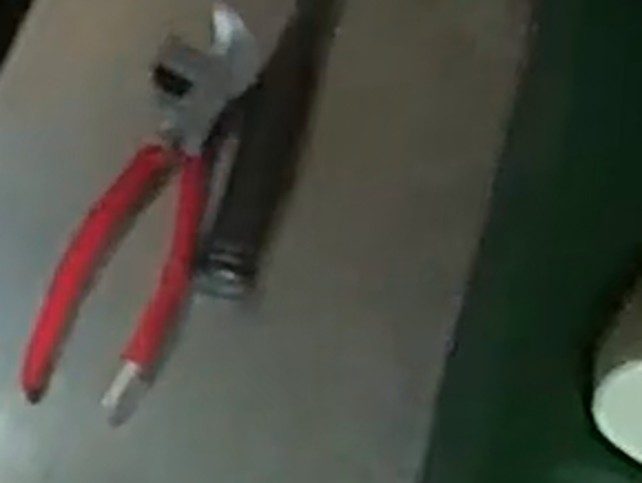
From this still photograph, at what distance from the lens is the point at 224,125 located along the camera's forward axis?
26.85 inches

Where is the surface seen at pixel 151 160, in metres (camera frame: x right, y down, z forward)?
(-0.072, -0.034, 0.670)

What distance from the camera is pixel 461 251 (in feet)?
2.219

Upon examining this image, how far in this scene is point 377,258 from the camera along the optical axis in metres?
0.668

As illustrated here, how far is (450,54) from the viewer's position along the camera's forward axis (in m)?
0.729

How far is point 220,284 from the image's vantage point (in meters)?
0.652

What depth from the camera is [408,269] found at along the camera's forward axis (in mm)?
667

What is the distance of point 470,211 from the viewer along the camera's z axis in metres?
0.688

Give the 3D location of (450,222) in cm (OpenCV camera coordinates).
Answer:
(5.5, -0.8, 68.3)

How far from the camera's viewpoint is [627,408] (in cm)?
63.4

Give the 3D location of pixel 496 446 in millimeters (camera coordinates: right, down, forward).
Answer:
(73, 86, 678)

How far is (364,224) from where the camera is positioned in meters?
0.675
